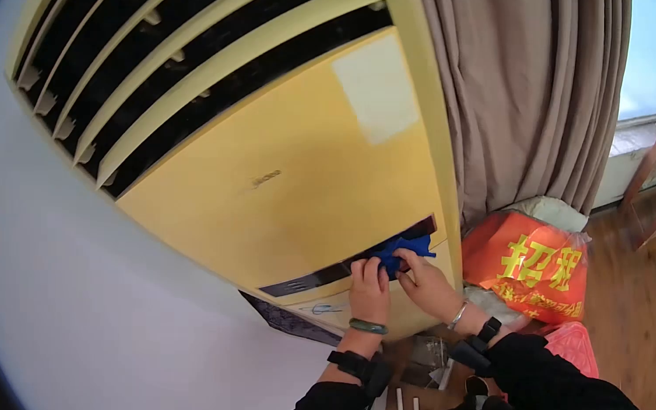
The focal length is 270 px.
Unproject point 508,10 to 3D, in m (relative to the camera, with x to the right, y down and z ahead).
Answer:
(0.382, -0.423, 0.371)

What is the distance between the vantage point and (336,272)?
0.51m

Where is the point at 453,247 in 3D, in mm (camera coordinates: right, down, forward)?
(318, 117, 638)

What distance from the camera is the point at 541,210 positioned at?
0.79m

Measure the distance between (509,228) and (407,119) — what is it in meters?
0.69

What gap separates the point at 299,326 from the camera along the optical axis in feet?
2.72

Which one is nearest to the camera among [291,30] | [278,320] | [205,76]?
[291,30]

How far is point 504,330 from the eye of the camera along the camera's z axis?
33.0 centimetres

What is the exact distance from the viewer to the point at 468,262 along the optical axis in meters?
0.83

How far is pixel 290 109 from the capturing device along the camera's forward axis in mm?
241

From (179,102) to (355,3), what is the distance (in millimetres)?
184

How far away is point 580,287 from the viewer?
69.7 centimetres

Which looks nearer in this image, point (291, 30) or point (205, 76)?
point (291, 30)

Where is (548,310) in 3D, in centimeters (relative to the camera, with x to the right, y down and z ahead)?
(87.8, 47.2, 77.0)

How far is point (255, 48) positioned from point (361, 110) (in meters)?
0.12

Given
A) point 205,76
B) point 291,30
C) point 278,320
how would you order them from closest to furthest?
point 291,30 → point 205,76 → point 278,320

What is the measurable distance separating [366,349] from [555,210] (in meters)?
0.96

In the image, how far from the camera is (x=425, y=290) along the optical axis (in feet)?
1.35

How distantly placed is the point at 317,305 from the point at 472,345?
37.4 centimetres

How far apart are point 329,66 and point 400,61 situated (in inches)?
2.78

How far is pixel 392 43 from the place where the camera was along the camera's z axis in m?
0.21
